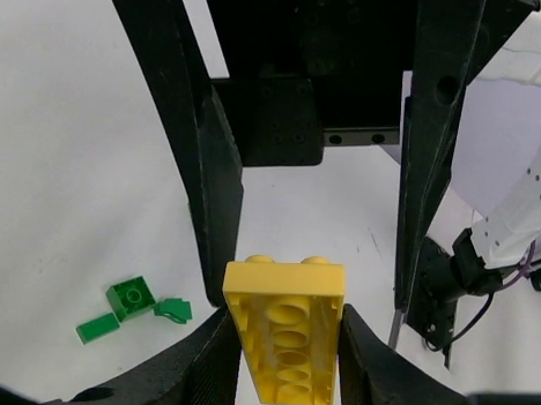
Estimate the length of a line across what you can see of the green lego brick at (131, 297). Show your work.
Real size ≈ 3.6 cm
Opposite edges: (112, 307), (148, 289)
Size in pixels = √((148 - 112)² + (307 - 289)²) = 40 px
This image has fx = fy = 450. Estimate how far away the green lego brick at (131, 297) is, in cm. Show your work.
Depth = focal length · real size / size in pixels = 450 · 3.6 / 40 = 40.5 cm
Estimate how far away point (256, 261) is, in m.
0.121
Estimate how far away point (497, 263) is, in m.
0.599
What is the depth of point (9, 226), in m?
0.395
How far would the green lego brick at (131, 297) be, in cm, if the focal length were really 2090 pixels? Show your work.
Depth = focal length · real size / size in pixels = 2090 · 3.6 / 40 = 188.1 cm
